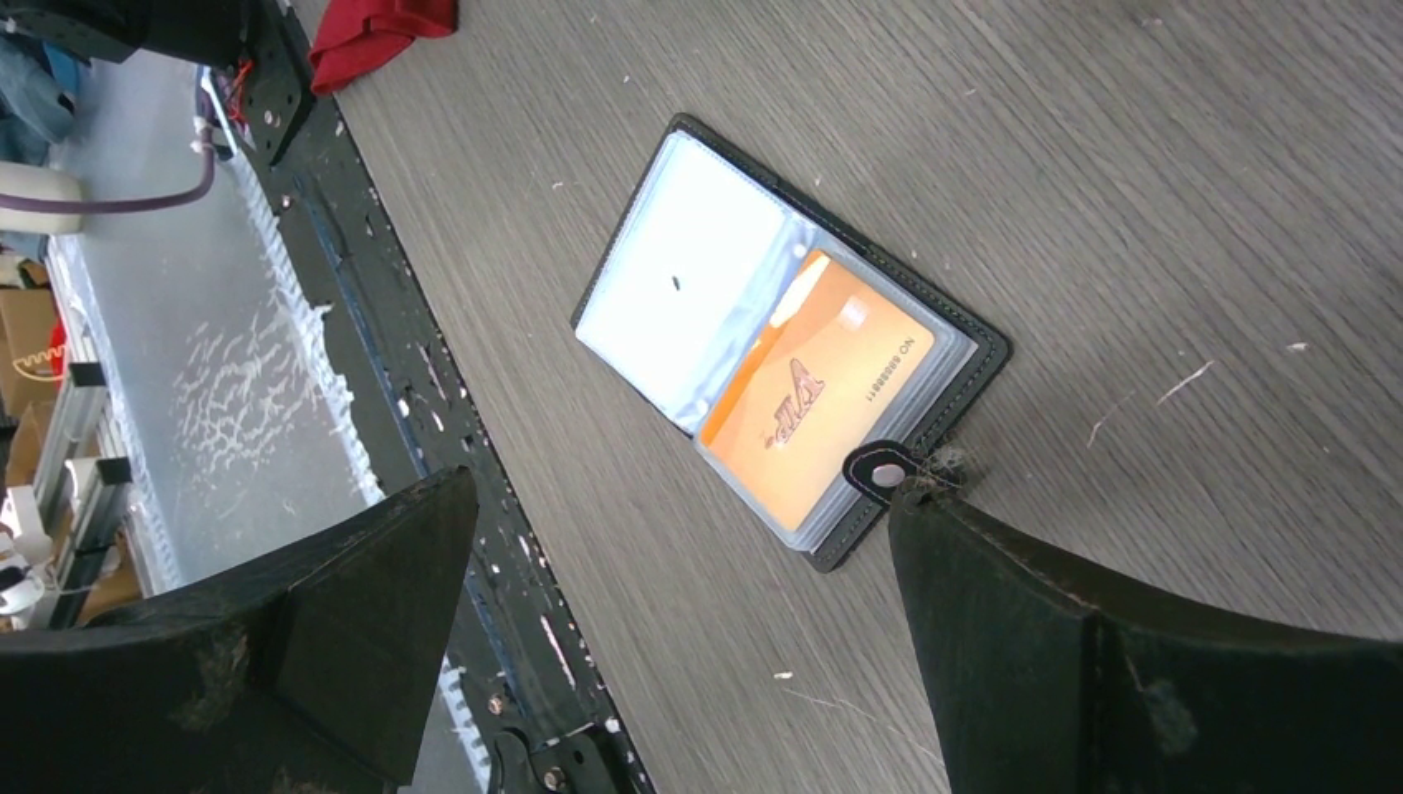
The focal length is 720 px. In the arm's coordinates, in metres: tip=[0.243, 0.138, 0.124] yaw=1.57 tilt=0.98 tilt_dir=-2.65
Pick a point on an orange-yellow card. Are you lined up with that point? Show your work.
Orange-yellow card: at (839, 348)
Where the gripper would land if lowered straight down: (862, 447)
Error right in the image ≈ -0.009 m
Error up in the image ≈ 0.033 m
Image right, in the arm's axes = (cos(yaw), sin(yaw)) = (cos(1.57), sin(1.57)) = (0.001, 1.000)
Image up, in the arm's axes = (-sin(yaw), cos(yaw)) = (-1.000, 0.001)
Move = error right · image right + error up · image up = -0.009 · (0.001, 1.000) + 0.033 · (-1.000, 0.001) = (-0.033, -0.009) m
New position = tip + move = (0.243, 0.138) + (-0.033, -0.009) = (0.210, 0.129) m
Length of the move = √((-0.033)² + (-0.009)²) = 0.034 m
Lined up (within 0.02 m)? 0.034 ≥ 0.02, so no
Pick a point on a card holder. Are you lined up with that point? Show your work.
Card holder: at (781, 338)
Where the gripper would land if lowered straight down: (862, 447)
Error right in the image ≈ -0.031 m
Error up in the image ≈ 0.037 m
Image right, in the arm's axes = (cos(yaw), sin(yaw)) = (cos(1.57), sin(1.57)) = (0.001, 1.000)
Image up, in the arm's axes = (-sin(yaw), cos(yaw)) = (-1.000, 0.001)
Move = error right · image right + error up · image up = -0.031 · (0.001, 1.000) + 0.037 · (-1.000, 0.001) = (-0.037, -0.031) m
New position = tip + move = (0.243, 0.138) + (-0.037, -0.031) = (0.206, 0.107) m
Length of the move = √((-0.037)² + (-0.031)²) = 0.048 m
Lined up (within 0.02 m)? 0.048 ≥ 0.02, so no
